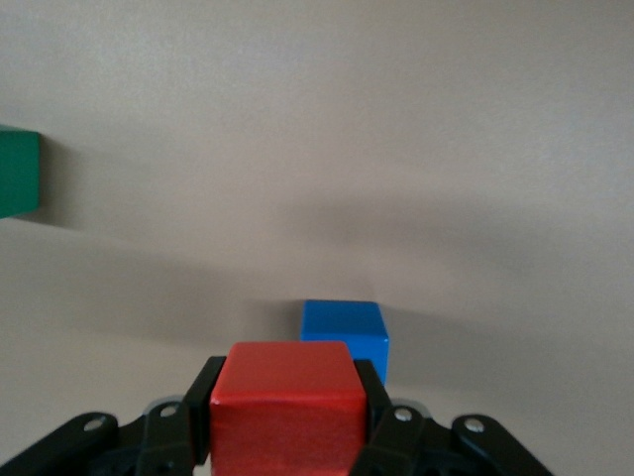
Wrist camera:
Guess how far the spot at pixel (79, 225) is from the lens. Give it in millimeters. 244 millimeters from the camera.
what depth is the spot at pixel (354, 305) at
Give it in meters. Somewhere near 0.249 meters.
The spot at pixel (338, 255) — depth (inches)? About 9.8 inches from the camera.
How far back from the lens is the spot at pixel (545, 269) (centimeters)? 25.0 centimeters or so.
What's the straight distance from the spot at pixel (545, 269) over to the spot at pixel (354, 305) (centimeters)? Looks like 12.8 centimeters.
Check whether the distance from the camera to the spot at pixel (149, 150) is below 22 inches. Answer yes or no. Yes
